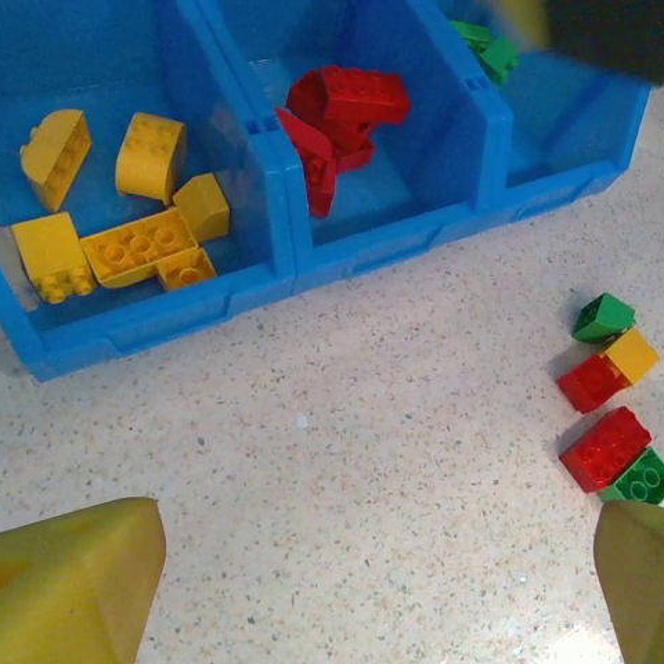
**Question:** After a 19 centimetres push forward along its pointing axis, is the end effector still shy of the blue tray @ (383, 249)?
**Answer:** Yes

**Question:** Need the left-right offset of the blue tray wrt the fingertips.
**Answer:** 0.3 centimetres right

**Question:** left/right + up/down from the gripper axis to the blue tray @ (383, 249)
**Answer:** 0.3 centimetres right, 4.3 centimetres down

